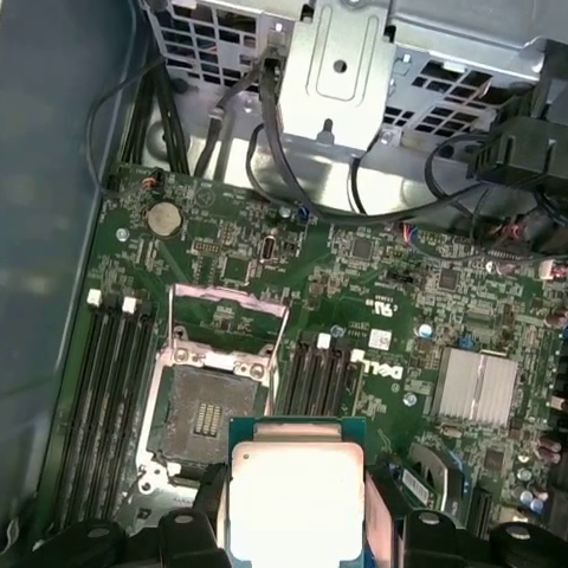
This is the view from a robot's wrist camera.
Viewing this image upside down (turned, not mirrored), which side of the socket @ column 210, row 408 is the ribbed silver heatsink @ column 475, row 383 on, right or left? left
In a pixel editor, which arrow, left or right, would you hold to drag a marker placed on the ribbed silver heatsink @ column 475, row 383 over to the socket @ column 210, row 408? left
